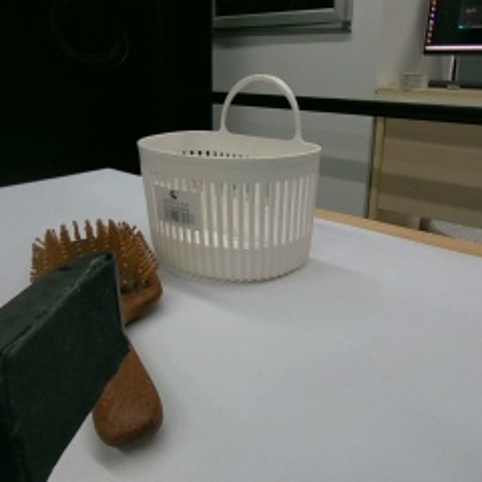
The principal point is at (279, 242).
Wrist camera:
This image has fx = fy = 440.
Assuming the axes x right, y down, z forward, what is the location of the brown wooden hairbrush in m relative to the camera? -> [-0.066, 0.073, 0.191]
